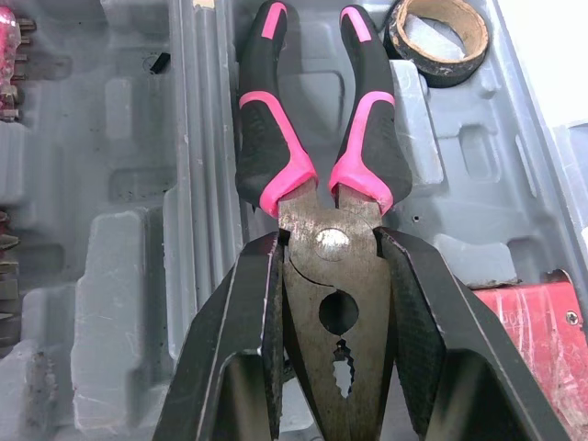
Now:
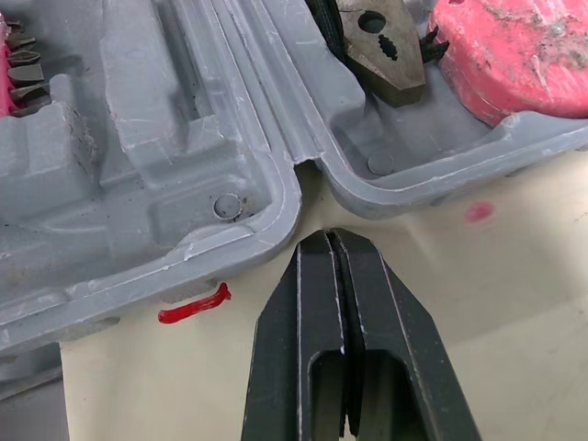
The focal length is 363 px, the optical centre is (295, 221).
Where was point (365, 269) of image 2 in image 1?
on the gripper
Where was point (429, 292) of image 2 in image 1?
out of view
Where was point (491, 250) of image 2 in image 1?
out of view
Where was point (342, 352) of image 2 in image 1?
on the gripper
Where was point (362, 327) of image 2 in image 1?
on the gripper
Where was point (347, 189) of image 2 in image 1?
out of view
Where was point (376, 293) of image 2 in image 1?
on the gripper
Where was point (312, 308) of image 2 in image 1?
on the gripper
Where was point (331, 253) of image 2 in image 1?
on the gripper
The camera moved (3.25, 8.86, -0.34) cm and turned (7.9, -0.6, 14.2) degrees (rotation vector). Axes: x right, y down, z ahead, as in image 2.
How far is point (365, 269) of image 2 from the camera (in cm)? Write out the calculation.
Same point in image 1: it moves with the camera, so can't triangulate
Estimated depth ≈ 7.2 cm
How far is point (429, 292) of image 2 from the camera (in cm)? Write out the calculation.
Same point in image 1: out of view, so can't triangulate
Estimated depth ≈ 9.9 cm
